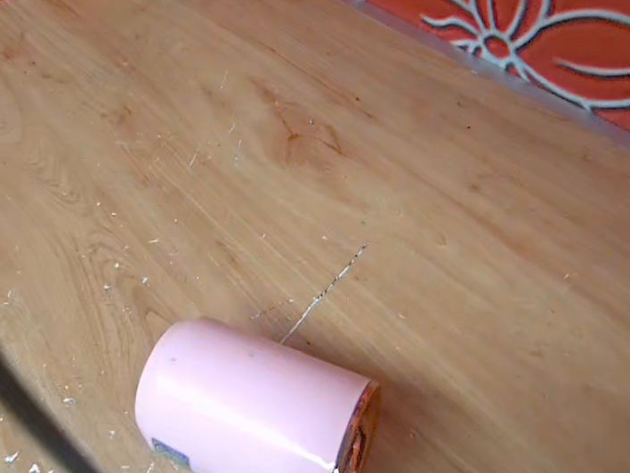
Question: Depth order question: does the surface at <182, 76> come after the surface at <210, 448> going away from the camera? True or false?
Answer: true

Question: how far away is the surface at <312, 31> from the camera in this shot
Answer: 58.0 centimetres

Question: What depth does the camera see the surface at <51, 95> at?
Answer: 54.9 centimetres

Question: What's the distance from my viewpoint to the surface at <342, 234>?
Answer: 43.2 centimetres

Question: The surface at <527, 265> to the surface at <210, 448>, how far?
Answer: 23.7 centimetres

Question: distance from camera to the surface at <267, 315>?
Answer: 39.4 centimetres

